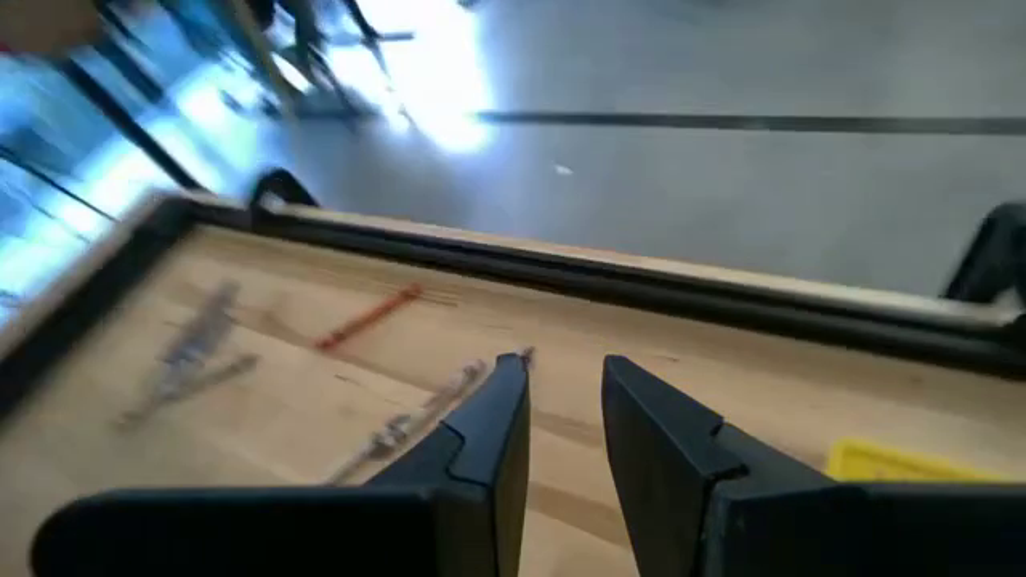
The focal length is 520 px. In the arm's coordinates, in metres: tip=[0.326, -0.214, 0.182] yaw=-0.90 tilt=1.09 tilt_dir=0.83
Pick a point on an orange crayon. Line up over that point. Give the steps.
Orange crayon: pixel (371, 314)
Going straight down, the gripper lands at: (659, 572)
Error right in the image ≈ -0.193 m
Error up in the image ≈ 0.191 m
Image right, in the arm's axes = (cos(yaw), sin(yaw)) = (cos(-0.90), sin(-0.90)) = (0.622, -0.783)
Image up, in the arm's axes = (-sin(yaw), cos(yaw)) = (0.783, 0.622)
Move = error right × image right + error up × image up = -0.193 × (0.622, -0.783) + 0.191 × (0.783, 0.622) = (0.030, 0.270) m
New position = tip + move = (0.326, -0.214) + (0.030, 0.270) = (0.356, 0.056) m
Length of the move = √(0.030² + 0.270²) = 0.272 m
Already lined up (within 0.02 m)? 0.272 ≥ 0.02, so no
